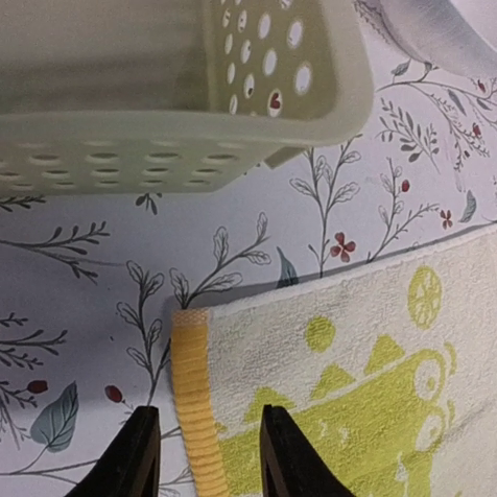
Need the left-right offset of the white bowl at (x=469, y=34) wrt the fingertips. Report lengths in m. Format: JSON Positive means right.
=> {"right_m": 0.130}
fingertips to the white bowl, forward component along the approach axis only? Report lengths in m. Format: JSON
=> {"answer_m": 0.095}
